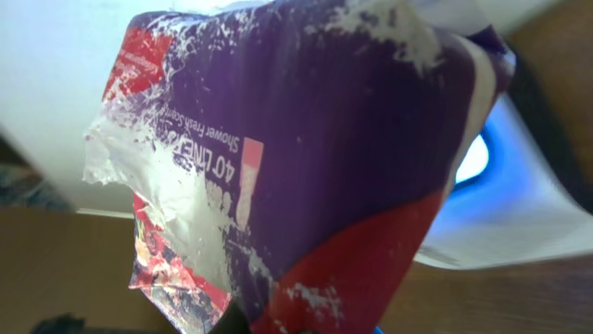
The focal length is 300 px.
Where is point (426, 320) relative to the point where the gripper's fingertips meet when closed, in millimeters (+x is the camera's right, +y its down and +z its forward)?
(92, 71, 111)

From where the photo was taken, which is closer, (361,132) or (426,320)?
(361,132)

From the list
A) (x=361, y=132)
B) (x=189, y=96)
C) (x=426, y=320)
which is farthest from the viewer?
(x=426, y=320)

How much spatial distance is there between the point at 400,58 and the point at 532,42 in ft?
0.596

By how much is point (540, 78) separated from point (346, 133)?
177mm

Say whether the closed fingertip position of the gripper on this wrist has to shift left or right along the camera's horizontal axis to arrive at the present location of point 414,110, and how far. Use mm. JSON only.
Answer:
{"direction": "right", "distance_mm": 24}

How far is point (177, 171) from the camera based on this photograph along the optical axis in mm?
102

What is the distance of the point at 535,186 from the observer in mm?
110

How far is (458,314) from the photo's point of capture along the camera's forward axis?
18.6 centimetres

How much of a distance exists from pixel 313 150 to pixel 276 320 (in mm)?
35

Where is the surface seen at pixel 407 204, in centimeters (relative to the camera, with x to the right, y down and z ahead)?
(2.4, 0.8, 6.2)

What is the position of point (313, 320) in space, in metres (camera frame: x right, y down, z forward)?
(0.004, 0.030, 0.059)

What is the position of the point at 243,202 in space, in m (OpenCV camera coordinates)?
(-0.013, 0.009, 0.078)

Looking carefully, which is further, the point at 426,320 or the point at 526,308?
the point at 426,320

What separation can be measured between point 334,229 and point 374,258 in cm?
1.1

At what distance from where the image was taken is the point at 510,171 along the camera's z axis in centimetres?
11.5

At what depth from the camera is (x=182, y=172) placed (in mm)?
100

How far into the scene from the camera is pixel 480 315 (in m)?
0.174

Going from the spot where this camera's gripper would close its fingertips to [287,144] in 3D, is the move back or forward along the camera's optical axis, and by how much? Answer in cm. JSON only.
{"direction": "back", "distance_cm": 2.6}

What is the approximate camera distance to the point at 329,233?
0.208 ft

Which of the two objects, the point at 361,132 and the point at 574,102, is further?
the point at 574,102

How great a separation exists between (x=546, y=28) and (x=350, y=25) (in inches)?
7.32

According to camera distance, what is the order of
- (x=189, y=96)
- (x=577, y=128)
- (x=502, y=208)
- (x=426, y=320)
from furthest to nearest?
(x=426, y=320) → (x=577, y=128) → (x=502, y=208) → (x=189, y=96)

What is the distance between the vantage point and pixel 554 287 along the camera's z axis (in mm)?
147

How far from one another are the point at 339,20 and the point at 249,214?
0.049m

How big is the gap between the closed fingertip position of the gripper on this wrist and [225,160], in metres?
0.043

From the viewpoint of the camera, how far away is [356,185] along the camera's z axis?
0.062 meters
